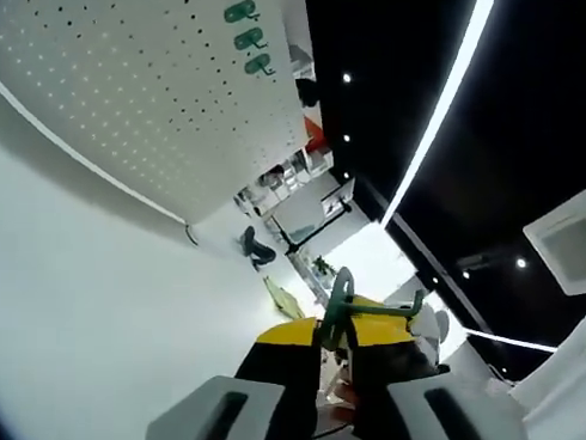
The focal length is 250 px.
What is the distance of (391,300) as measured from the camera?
5473 mm

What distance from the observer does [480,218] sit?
2.769 m

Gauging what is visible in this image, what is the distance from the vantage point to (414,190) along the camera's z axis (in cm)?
384.7

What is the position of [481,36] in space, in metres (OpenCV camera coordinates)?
(1.174, -1.182, 0.955)

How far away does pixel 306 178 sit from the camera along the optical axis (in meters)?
5.188

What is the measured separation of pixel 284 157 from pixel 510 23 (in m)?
2.083

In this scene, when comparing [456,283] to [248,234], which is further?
[456,283]

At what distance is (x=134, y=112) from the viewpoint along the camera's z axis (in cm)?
28.9

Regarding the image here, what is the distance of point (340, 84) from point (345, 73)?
30.7cm

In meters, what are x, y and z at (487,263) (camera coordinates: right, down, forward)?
(3.032, 0.776, 3.107)

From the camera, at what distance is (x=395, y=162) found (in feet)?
12.736

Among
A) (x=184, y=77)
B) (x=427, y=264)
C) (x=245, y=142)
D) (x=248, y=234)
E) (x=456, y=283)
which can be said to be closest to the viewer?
(x=184, y=77)

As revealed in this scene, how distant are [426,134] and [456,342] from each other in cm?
510.3

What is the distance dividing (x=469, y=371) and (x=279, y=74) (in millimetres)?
7059

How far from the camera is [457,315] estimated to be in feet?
15.394

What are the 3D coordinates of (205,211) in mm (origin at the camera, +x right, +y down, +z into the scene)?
(-219, -19, 602)

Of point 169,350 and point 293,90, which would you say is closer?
point 169,350

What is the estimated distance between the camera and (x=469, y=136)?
7.152ft

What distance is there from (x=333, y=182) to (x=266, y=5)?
615.4 cm

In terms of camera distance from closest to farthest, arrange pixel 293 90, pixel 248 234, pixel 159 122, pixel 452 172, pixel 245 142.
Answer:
pixel 159 122 → pixel 293 90 → pixel 245 142 → pixel 248 234 → pixel 452 172

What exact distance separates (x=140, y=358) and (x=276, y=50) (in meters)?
0.456

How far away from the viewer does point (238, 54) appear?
12.16 inches
